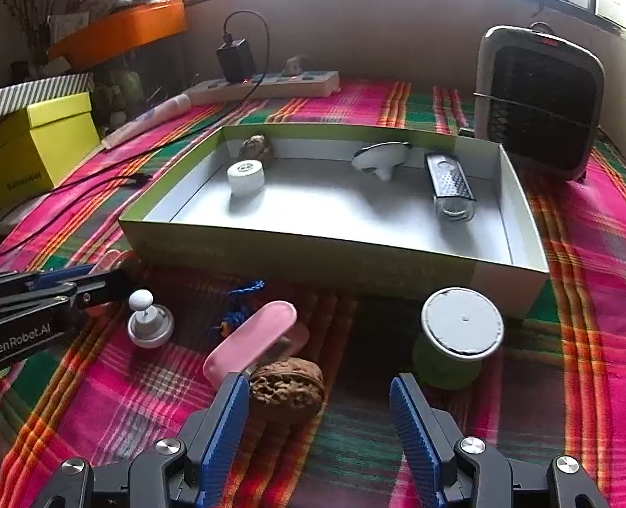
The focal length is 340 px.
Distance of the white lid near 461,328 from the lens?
approx. 11.6 cm
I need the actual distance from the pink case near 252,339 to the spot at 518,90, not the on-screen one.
approx. 27.7 cm
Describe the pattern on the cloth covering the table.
Multicoloured plaid
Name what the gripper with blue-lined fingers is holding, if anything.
Nothing
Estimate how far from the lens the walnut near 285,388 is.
approx. 11.4 cm
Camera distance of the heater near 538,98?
approx. 21.3 cm
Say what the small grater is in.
The small grater is in the shallow open box with a white interior.
